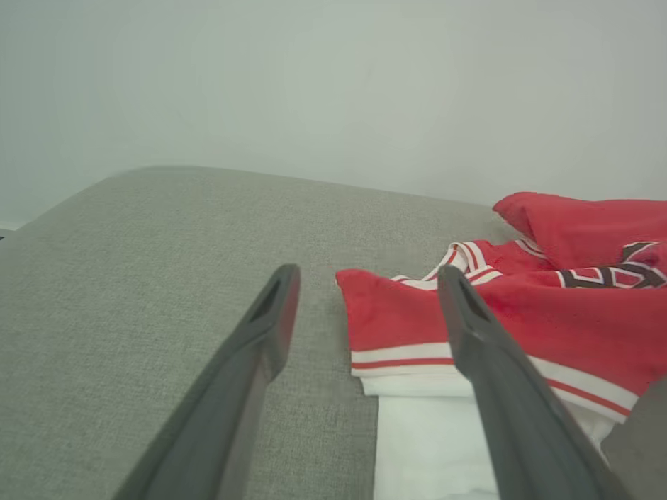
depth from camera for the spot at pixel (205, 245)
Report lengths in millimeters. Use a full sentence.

The distance between the lens and the spot at pixel (205, 245) is 305 millimeters.

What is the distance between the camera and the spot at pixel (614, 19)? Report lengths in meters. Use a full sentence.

Relative to the camera, the spot at pixel (614, 19) sits at a depth of 0.480 meters.

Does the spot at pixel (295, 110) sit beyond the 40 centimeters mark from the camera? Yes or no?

yes

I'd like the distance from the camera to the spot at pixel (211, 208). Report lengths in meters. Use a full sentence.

The spot at pixel (211, 208) appears at a camera distance of 0.362 meters.

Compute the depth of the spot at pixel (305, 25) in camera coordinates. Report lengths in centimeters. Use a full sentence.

The camera sees the spot at pixel (305, 25) at a depth of 53.3 centimeters.

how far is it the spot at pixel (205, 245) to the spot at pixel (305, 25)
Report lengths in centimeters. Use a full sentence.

The segment joining the spot at pixel (205, 245) and the spot at pixel (305, 25) has a length of 41.6 centimeters.

